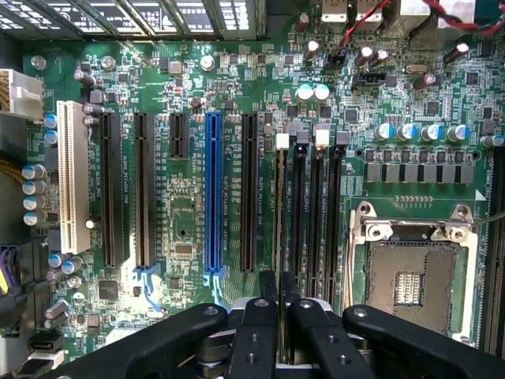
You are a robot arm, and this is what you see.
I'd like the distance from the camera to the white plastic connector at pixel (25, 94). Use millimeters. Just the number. 163
